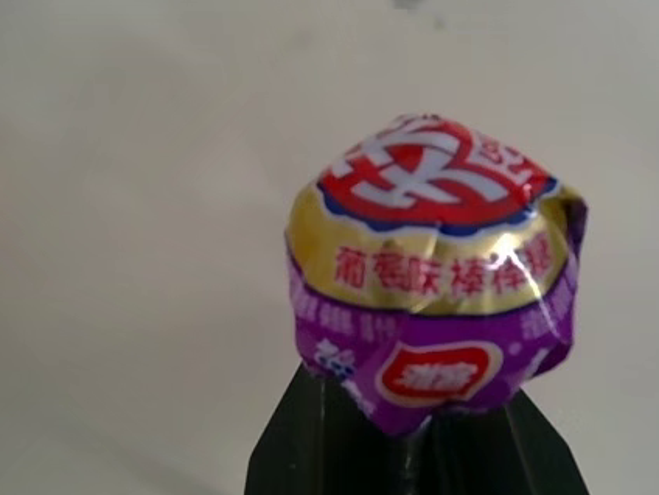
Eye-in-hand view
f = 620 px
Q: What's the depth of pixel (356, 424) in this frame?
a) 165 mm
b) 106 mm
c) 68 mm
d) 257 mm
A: c)
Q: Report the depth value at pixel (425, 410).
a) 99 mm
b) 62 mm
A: b)
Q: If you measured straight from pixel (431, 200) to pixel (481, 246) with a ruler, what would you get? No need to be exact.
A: 7 mm
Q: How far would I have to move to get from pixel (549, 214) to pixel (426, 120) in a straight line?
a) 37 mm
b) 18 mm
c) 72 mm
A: b)
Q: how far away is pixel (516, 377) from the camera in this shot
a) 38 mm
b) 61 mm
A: b)
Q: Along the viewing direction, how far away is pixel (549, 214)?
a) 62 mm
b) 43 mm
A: a)
